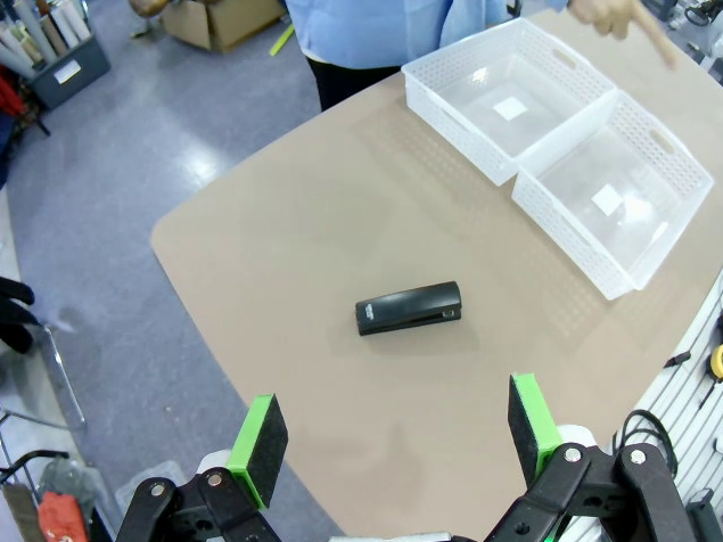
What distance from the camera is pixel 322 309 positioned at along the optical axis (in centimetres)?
48.2

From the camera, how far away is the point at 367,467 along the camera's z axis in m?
0.411

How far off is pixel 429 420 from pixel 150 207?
1.653 meters

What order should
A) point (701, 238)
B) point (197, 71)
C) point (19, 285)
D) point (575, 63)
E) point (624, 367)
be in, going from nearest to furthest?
point (624, 367)
point (701, 238)
point (575, 63)
point (19, 285)
point (197, 71)

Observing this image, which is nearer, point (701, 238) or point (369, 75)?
point (701, 238)

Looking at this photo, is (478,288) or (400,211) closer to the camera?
(478,288)

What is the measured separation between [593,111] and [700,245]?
0.278m

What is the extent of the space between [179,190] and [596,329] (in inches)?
67.05

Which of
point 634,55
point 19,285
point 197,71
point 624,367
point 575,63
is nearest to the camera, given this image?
point 624,367

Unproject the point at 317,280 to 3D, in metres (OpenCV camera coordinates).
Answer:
(-0.054, 0.012, 0.497)

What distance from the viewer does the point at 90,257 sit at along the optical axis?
1571 millimetres

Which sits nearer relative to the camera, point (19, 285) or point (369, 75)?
point (369, 75)

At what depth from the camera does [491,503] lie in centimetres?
38.8

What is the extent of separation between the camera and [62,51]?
70.72 inches

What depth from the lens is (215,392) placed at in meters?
1.338

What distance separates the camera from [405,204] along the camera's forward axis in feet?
1.752

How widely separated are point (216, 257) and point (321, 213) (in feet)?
0.486

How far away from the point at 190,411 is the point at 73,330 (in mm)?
678

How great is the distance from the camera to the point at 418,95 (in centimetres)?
54.6

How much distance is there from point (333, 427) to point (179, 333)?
3.906ft

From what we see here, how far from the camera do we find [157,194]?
1.685 meters

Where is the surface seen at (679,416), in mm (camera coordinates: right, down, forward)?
(545, 247, 526)

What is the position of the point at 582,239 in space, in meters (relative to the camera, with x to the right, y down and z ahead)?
(0.264, -0.038, 0.445)
